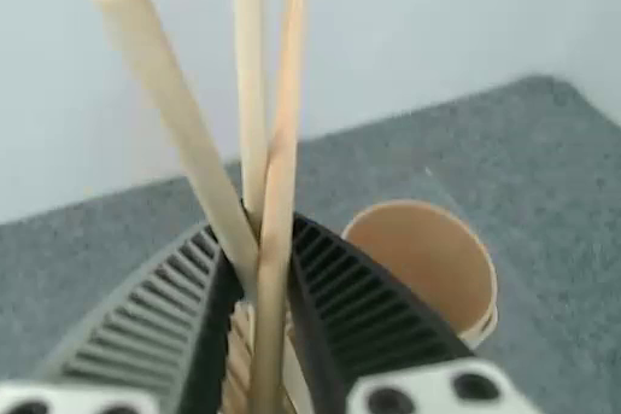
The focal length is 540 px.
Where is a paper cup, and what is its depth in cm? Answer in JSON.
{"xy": [427, 255], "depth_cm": 30.3}
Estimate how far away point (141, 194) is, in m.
0.522
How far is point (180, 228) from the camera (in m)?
0.496
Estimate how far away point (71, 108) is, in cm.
44.2
